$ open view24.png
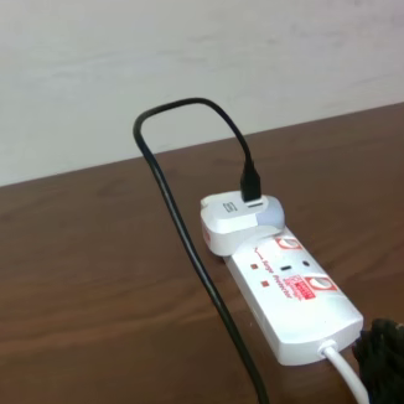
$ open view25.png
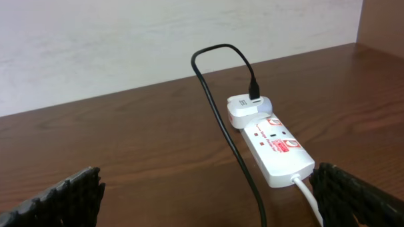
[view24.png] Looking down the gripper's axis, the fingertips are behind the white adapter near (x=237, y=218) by 23 cm.
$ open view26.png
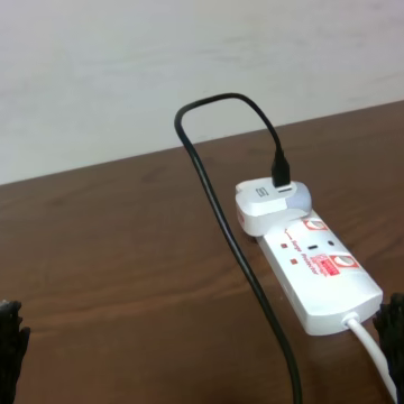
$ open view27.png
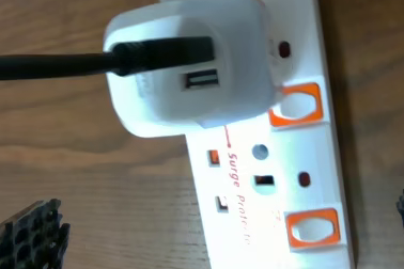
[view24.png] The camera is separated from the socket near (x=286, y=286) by 30 cm.
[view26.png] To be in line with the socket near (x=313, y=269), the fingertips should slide 10 cm right.
